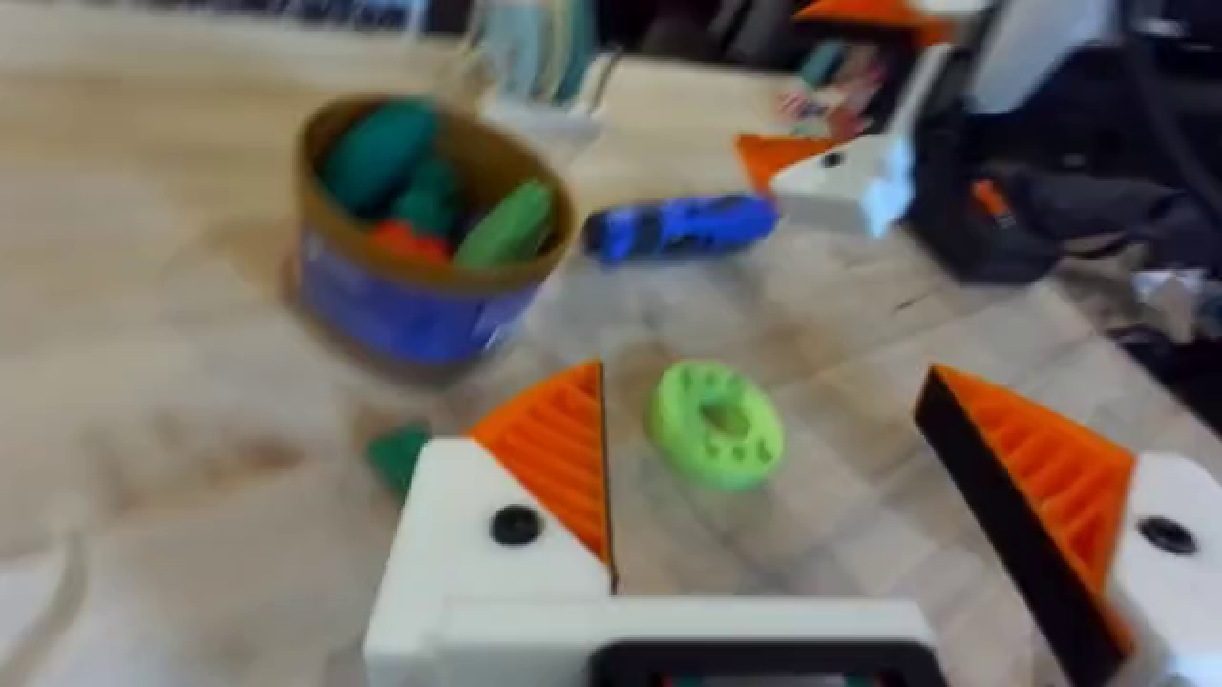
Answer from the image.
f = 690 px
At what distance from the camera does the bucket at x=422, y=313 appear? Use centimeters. 31.6 cm
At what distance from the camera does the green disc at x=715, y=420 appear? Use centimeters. 44.2 cm
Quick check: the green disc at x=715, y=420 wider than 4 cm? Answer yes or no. yes
